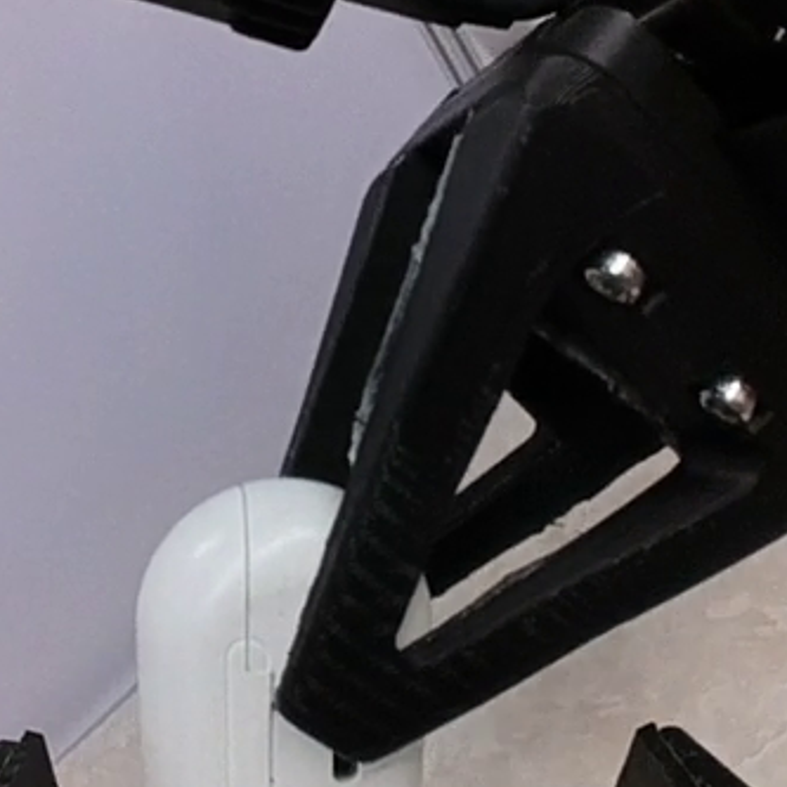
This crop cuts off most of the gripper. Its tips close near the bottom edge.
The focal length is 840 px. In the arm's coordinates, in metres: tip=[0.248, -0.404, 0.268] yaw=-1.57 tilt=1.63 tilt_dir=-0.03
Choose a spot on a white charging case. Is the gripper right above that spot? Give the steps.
White charging case: at (218, 712)
Where the gripper would land: (336, 783)
Error right in the picture ≈ -0.009 m
Error up in the picture ≈ 0.005 m
Picture right, in the arm's axes = (cos(yaw), sin(yaw)) = (cos(-1.57), sin(-1.57)) = (0.001, -1.000)
Picture up, in the arm's axes = (-sin(yaw), cos(yaw)) = (1.000, 0.001)
Move = error right × picture right + error up × picture up = -0.009 × (0.001, -1.000) + 0.005 × (1.000, 0.001) = (0.005, 0.009) m
Goal = tip + move = (0.248, -0.404) + (0.005, 0.009) = (0.253, -0.395) m
Length of the move = √(0.005² + 0.009²) = 0.010 m
Lined up (within 0.02 m)? 0.010 < 0.02, so yes
